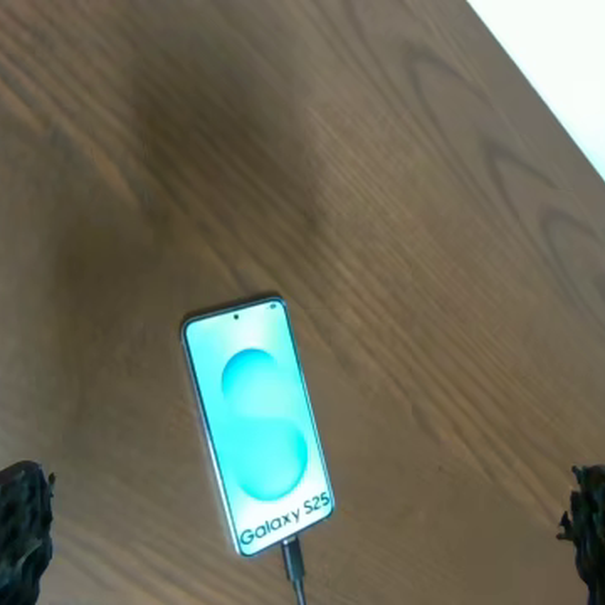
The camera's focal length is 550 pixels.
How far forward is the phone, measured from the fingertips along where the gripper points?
190 mm
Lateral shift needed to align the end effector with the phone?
left: 27 mm
